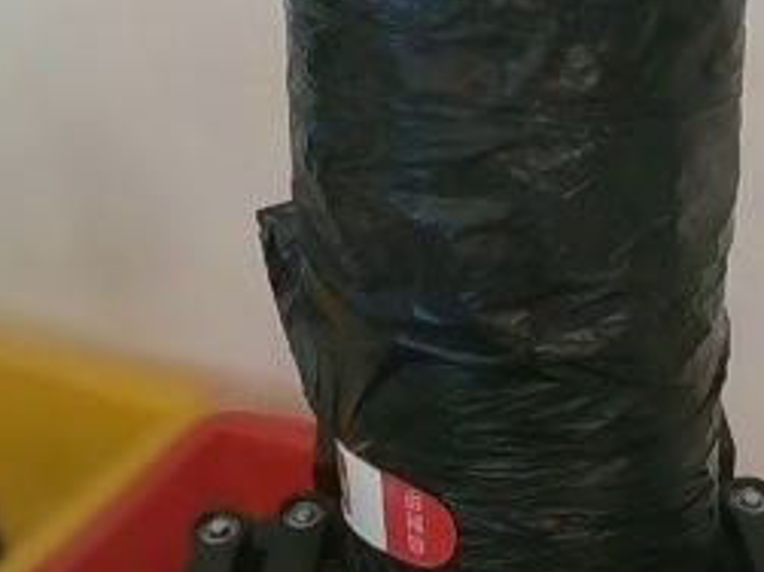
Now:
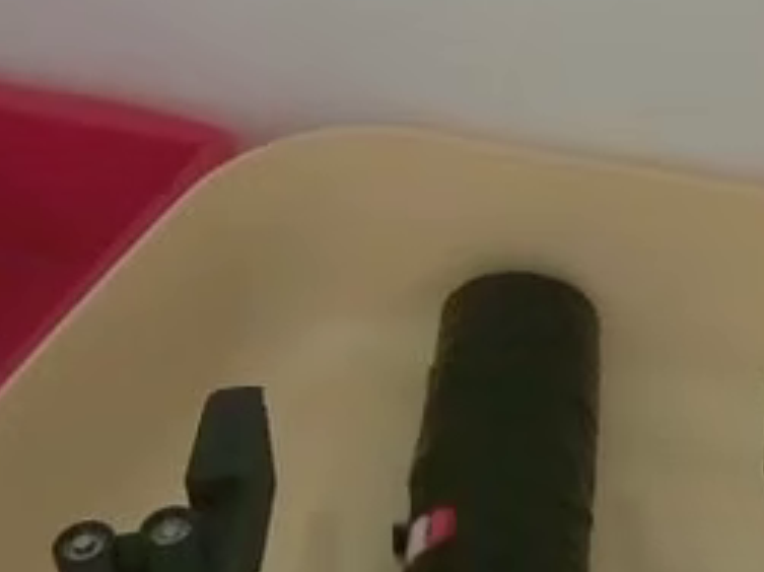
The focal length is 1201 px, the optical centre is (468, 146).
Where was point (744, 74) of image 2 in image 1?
out of view
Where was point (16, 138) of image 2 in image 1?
hidden
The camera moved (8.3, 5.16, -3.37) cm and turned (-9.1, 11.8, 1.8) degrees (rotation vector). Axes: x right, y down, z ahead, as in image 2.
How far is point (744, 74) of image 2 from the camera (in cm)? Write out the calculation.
Match in image 1: out of view, so can't triangulate
Depth ≈ 34.9 cm
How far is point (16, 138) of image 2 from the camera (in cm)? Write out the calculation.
Match in image 1: hidden, so can't triangulate
Depth ≈ 42.1 cm
